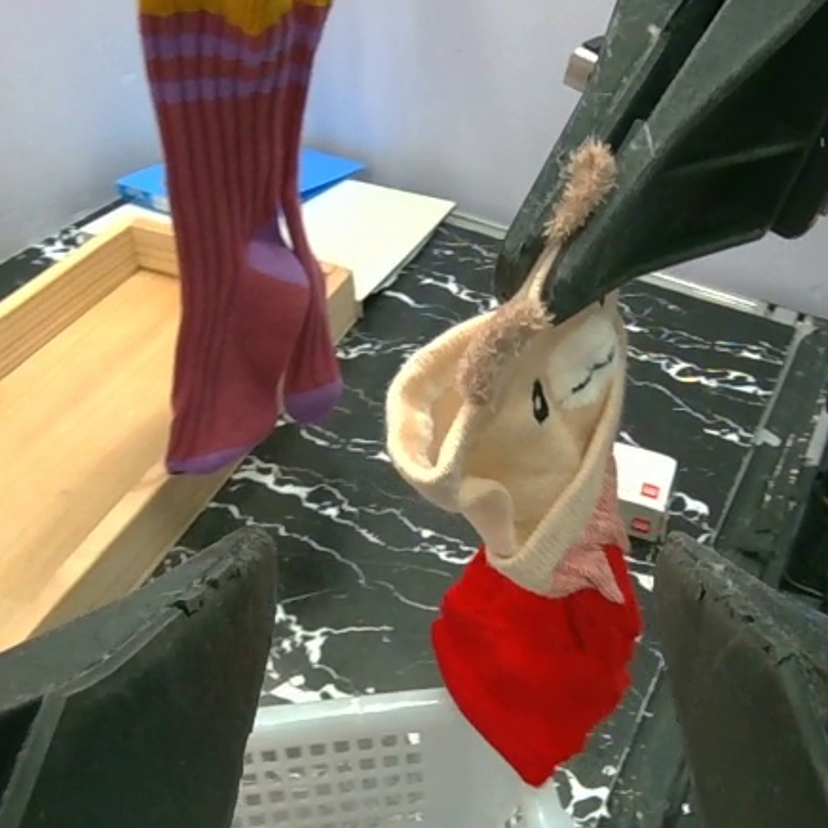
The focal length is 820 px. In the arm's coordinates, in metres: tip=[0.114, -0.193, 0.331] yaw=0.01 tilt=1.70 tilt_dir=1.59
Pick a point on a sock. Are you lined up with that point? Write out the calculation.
Sock: at (230, 29)
Going straight down, the gripper lands: below the picture
Error right in the picture ≈ -0.103 m
Error up in the picture ≈ 0.277 m
Picture right, in the arm's axes = (cos(yaw), sin(yaw)) = (cos(0.01), sin(0.01)) = (1.000, 0.010)
Picture up, in the arm's axes = (-sin(yaw), cos(yaw)) = (-0.010, 1.000)
Move = error right × picture right + error up × picture up = -0.103 × (1.000, 0.010) + 0.277 × (-0.010, 1.000) = (-0.106, 0.276) m
New position = tip + move = (0.114, -0.193) + (-0.106, 0.276) = (0.008, 0.083) m
Length of the move = √((-0.106)² + 0.276²) = 0.296 m
Lined up (within 0.02 m)? 0.296 ≥ 0.02, so no
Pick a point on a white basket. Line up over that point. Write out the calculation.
White basket: at (386, 808)
Going straight down, the gripper lands: below the picture
Error right in the picture ≈ -0.022 m
Error up in the picture ≈ 0.067 m
Picture right, in the arm's axes = (cos(yaw), sin(yaw)) = (cos(0.01), sin(0.01)) = (1.000, 0.010)
Picture up, in the arm's axes = (-sin(yaw), cos(yaw)) = (-0.010, 1.000)
Move = error right × picture right + error up × picture up = -0.022 × (1.000, 0.010) + 0.067 × (-0.010, 1.000) = (-0.023, 0.067) m
New position = tip + move = (0.114, -0.193) + (-0.023, 0.067) = (0.091, -0.126) m
Length of the move = √((-0.023)² + 0.067²) = 0.071 m
Lined up before moving (within 0.02 m)? 0.071 ≥ 0.02, so no
